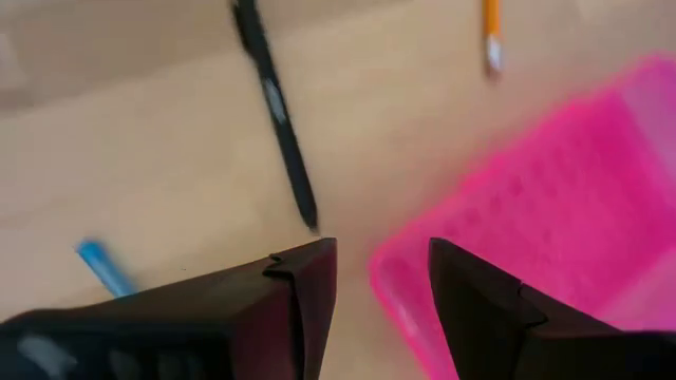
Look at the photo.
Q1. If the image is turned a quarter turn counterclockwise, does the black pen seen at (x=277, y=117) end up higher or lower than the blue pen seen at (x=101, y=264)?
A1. higher

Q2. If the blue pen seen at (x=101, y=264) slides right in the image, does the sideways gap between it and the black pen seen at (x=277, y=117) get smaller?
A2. yes

